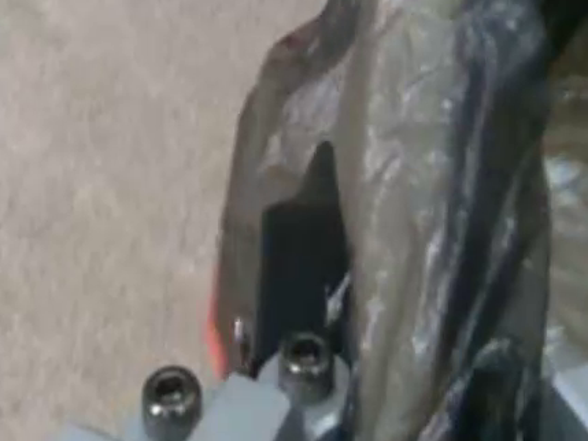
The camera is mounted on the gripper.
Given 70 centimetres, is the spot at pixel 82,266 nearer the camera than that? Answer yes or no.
yes

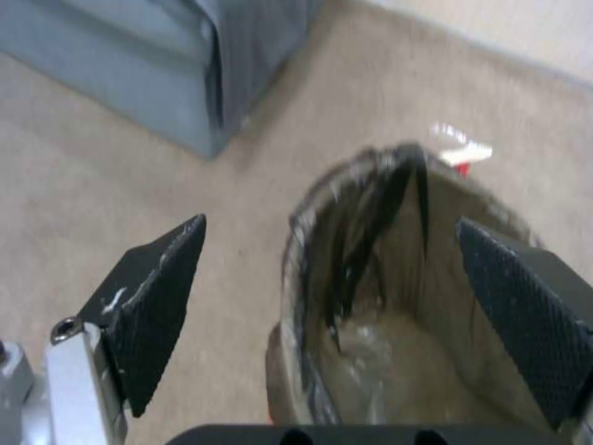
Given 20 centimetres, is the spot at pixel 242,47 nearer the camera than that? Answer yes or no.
no

